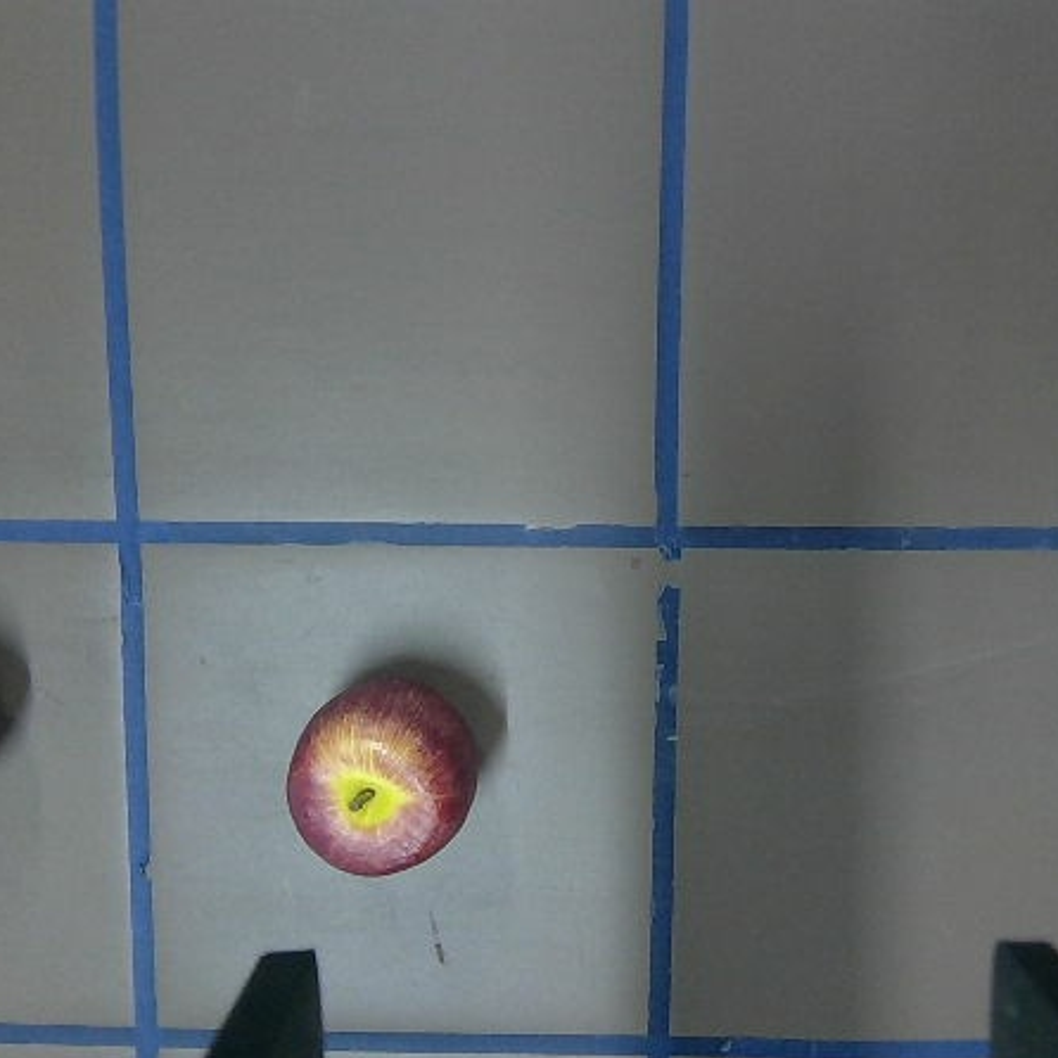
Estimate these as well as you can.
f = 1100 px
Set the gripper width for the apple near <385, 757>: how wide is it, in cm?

8.1

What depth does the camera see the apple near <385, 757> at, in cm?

44.2

